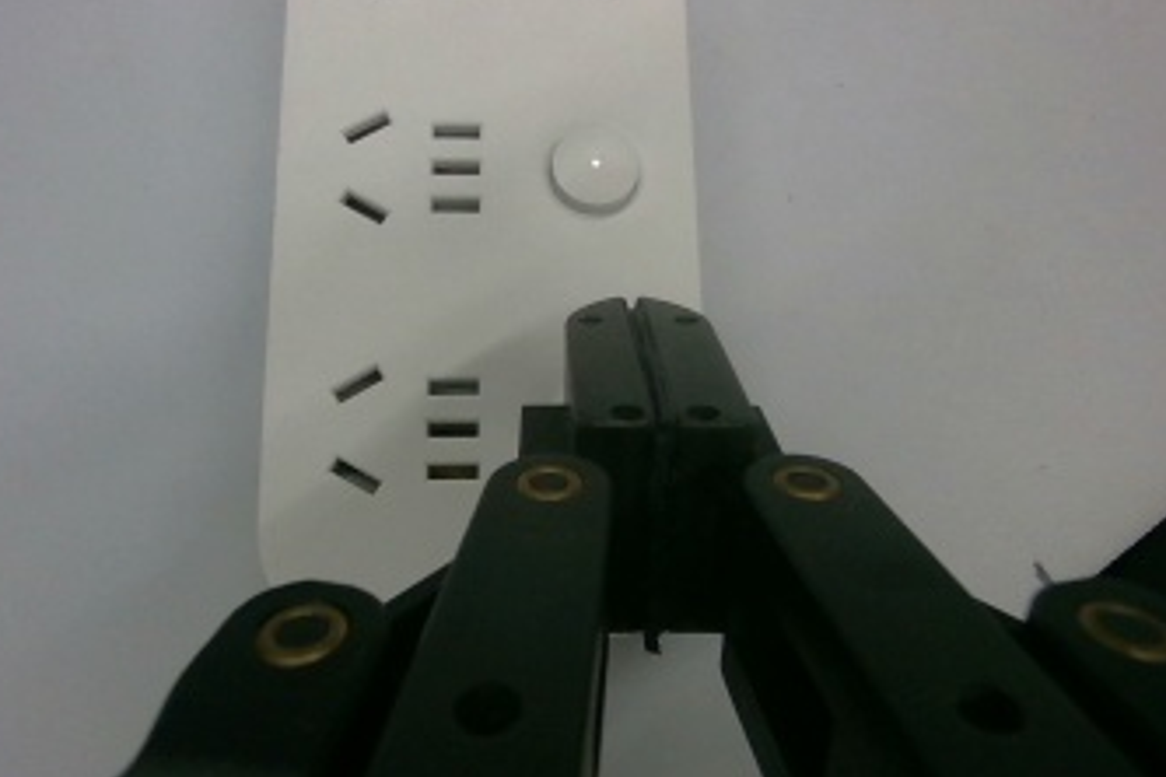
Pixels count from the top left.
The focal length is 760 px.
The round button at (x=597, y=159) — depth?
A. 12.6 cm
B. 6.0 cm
A

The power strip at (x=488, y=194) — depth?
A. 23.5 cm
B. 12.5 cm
B

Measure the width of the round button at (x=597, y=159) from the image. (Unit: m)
0.014 m

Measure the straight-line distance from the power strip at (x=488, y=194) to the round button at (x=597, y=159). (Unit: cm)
1.9 cm

